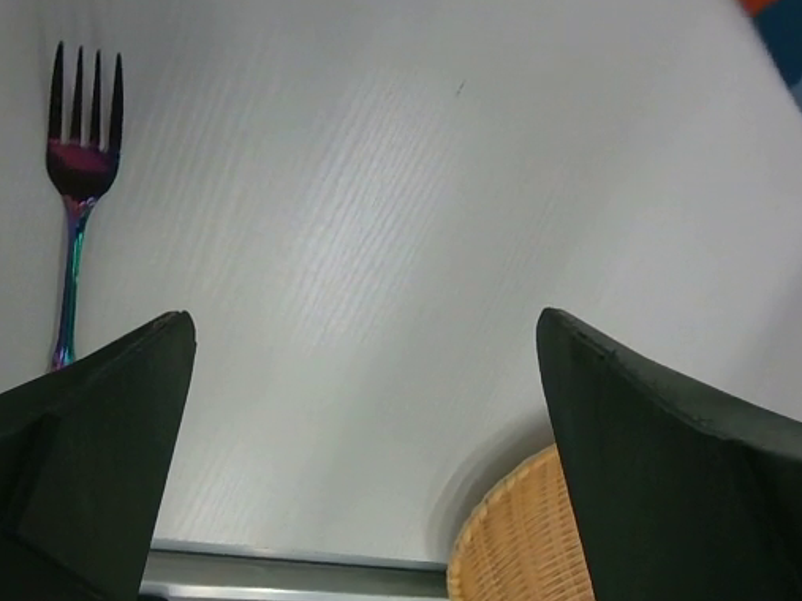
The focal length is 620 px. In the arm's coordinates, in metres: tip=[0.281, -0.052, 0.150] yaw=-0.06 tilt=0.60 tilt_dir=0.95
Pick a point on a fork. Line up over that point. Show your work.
Fork: at (83, 166)
Going straight down, the gripper lands at: (262, 187)
Offset right in the picture ≈ -0.070 m
Offset up in the picture ≈ 0.016 m
Picture right, in the arm's axes = (cos(yaw), sin(yaw)) = (cos(-0.06), sin(-0.06)) = (0.998, -0.060)
Picture up, in the arm's axes = (-sin(yaw), cos(yaw)) = (0.060, 0.998)
Move = offset right × picture right + offset up × picture up = -0.070 × (0.998, -0.060) + 0.016 × (0.060, 0.998) = (-0.069, 0.020) m
Goal = tip + move = (0.281, -0.052) + (-0.069, 0.020) = (0.212, -0.032) m
Distance to move = √((-0.069)² + 0.020²) = 0.072 m
Already lined up (within 0.02 m)? 0.072 ≥ 0.02, so no
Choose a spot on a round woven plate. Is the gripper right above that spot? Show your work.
Round woven plate: at (518, 568)
Going straight down, the gripper lands at: (262, 187)
Offset right in the picture ≈ 0.153 m
Offset up in the picture ≈ -0.285 m
Picture right, in the arm's axes = (cos(yaw), sin(yaw)) = (cos(-0.06), sin(-0.06)) = (0.998, -0.060)
Picture up, in the arm's axes = (-sin(yaw), cos(yaw)) = (0.060, 0.998)
Move = offset right × picture right + offset up × picture up = 0.153 × (0.998, -0.060) + (-0.285) × (0.060, 0.998) = (0.136, -0.294) m
Goal = tip + move = (0.281, -0.052) + (0.136, -0.294) = (0.417, -0.346) m
Distance to move = √(0.136² + (-0.294)²) = 0.324 m
Lined up (within 0.02 m)? 0.324 ≥ 0.02, so no
